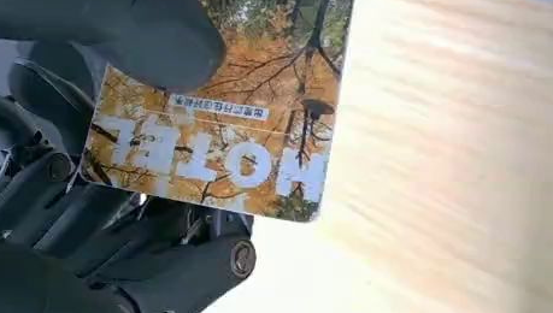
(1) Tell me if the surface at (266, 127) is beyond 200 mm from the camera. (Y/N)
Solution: N.
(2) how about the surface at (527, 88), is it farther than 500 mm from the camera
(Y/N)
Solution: N.
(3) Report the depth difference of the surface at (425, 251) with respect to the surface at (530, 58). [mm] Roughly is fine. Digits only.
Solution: 65
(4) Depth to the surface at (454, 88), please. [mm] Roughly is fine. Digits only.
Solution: 266
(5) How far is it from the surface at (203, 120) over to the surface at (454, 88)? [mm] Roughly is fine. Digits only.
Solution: 181
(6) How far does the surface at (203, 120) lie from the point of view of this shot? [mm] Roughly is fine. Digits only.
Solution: 119
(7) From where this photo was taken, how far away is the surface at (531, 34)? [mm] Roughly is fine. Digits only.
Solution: 241
